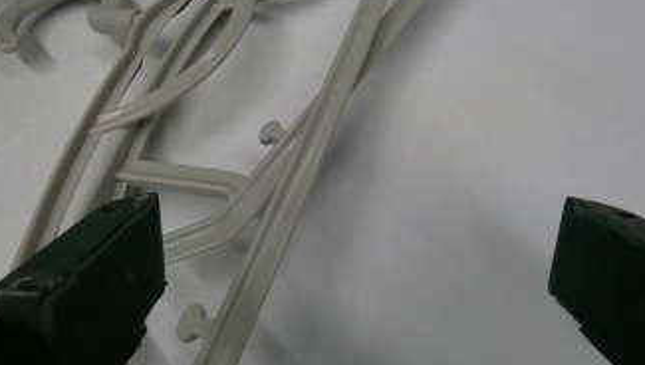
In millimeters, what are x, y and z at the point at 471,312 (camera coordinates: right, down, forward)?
(49, 43, 144)

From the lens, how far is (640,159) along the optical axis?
172mm

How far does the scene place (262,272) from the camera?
13.2 cm

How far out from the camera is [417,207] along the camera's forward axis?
0.165m

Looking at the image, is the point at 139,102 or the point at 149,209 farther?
the point at 139,102

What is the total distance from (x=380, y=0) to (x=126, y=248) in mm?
161

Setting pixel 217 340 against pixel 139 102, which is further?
pixel 139 102

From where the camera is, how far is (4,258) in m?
0.160

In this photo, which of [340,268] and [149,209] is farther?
[340,268]

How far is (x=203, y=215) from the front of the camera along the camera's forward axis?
0.546 feet

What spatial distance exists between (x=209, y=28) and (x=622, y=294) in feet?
0.644

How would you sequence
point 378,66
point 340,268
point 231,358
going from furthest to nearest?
1. point 378,66
2. point 340,268
3. point 231,358

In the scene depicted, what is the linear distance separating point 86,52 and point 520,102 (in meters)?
0.211

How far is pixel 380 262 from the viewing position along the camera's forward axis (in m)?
0.154

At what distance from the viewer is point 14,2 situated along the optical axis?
8.86 inches

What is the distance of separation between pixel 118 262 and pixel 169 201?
0.108m

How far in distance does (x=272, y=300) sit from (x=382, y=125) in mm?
85

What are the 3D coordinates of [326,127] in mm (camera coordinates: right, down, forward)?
(1, -20, 157)

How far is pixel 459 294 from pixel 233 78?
136 millimetres

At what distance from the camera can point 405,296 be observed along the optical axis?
148 mm

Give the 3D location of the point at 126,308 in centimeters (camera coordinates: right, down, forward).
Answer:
(-3.2, 2.1, 7.0)

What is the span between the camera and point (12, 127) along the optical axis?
0.193 m

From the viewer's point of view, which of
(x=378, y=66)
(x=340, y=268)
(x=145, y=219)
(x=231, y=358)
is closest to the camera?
(x=145, y=219)
